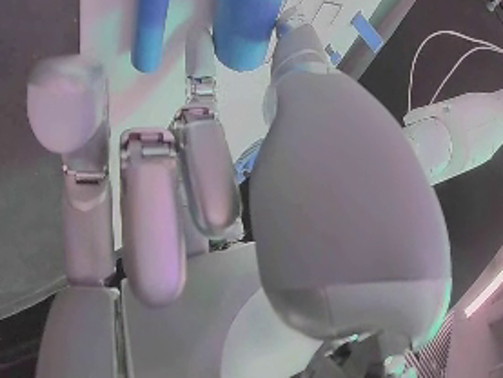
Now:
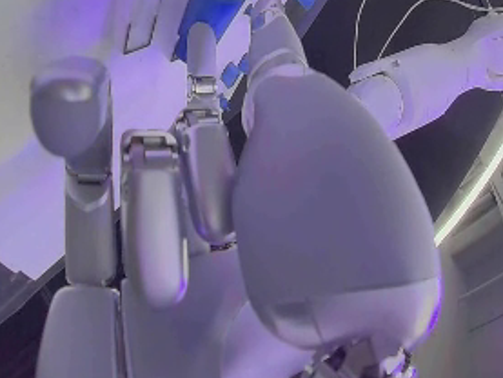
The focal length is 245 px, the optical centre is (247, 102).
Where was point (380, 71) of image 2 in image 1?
[432, 115]
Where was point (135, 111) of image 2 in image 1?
[233, 116]
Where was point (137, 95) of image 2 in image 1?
[240, 102]
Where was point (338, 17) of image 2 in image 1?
[392, 64]
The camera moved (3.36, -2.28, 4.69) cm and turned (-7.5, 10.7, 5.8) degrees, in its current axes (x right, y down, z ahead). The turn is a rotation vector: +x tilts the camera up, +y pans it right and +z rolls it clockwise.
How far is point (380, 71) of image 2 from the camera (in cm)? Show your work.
Match in image 1: (432, 115)
Lens distortion: too large to triangulate
Depth ≈ 35.7 cm
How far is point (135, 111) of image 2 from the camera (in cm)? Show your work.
Match in image 1: (233, 116)
Lens distortion: too large to triangulate
Depth ≈ 18.9 cm
